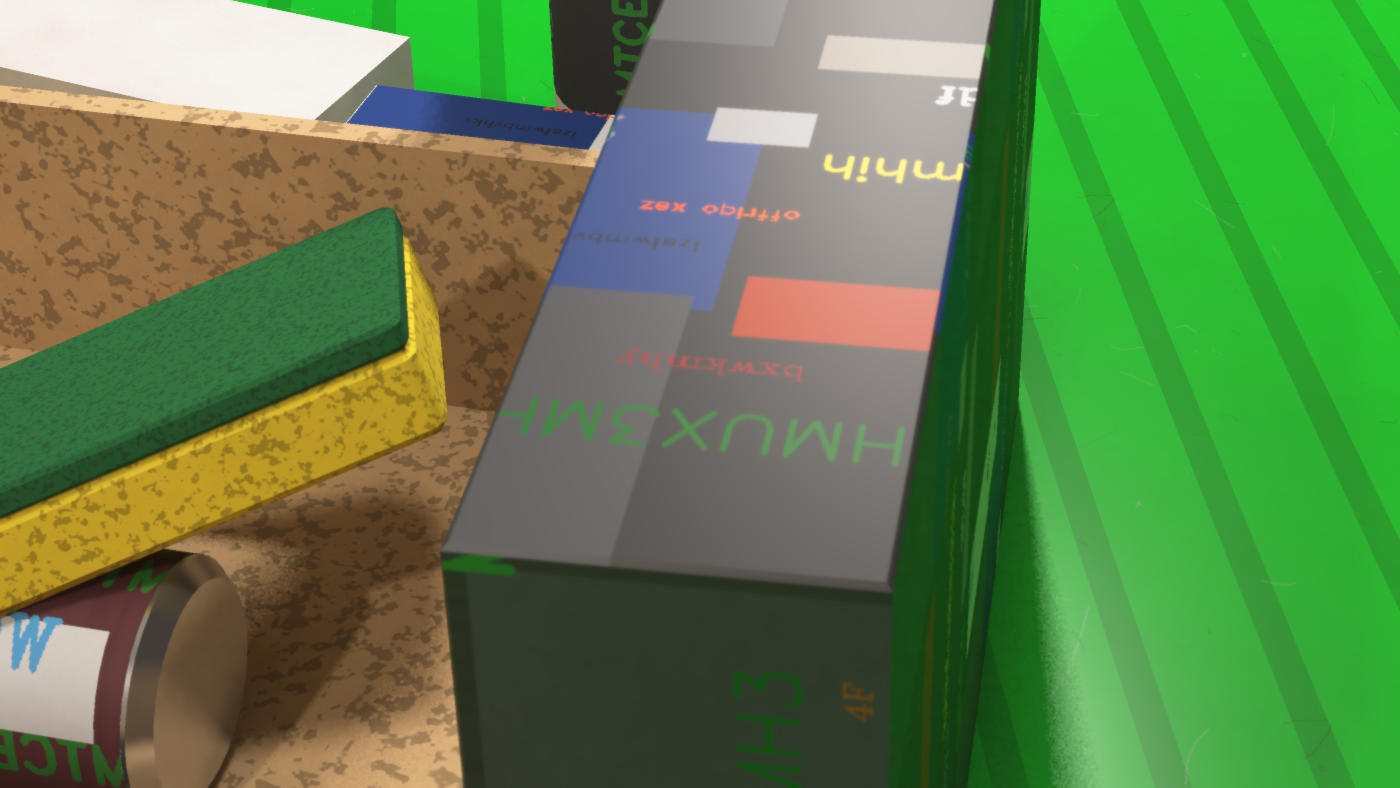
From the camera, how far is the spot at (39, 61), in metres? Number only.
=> 0.698
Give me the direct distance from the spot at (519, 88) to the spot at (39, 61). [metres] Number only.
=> 0.152
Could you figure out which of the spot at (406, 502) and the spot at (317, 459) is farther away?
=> spot at (406, 502)
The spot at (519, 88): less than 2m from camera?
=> yes
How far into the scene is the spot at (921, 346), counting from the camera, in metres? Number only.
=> 0.348
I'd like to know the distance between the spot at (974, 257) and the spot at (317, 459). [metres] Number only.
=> 0.150
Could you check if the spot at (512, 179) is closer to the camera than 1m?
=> yes
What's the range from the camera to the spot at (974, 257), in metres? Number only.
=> 0.419
